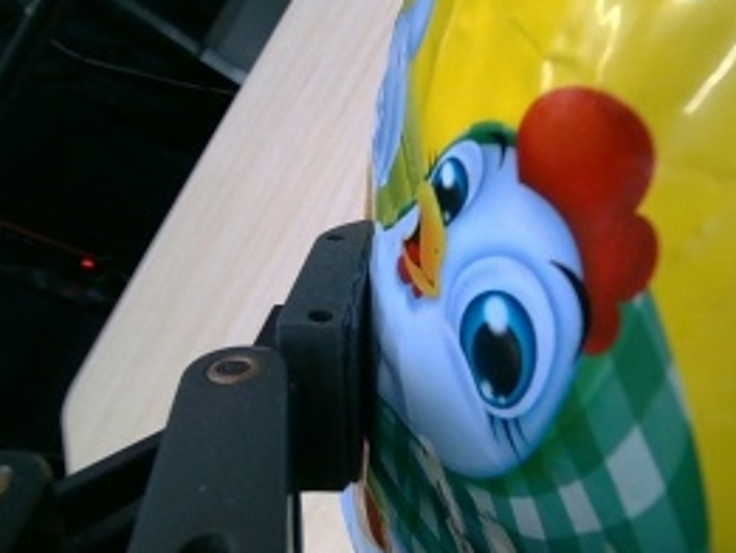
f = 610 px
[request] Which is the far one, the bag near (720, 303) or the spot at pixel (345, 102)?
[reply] It would be the spot at pixel (345, 102).
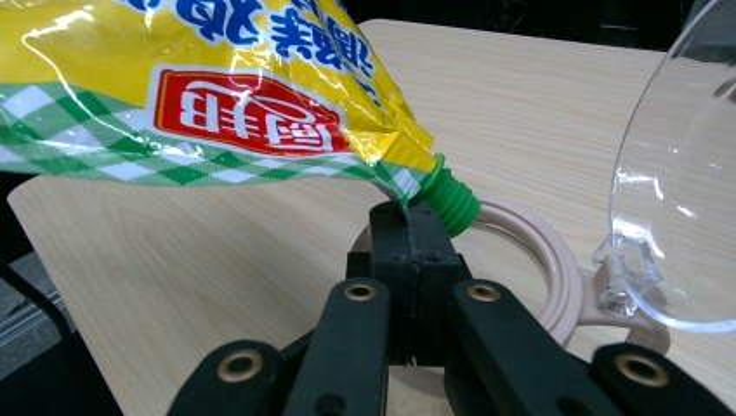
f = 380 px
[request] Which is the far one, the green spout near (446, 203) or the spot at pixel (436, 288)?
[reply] It would be the green spout near (446, 203).
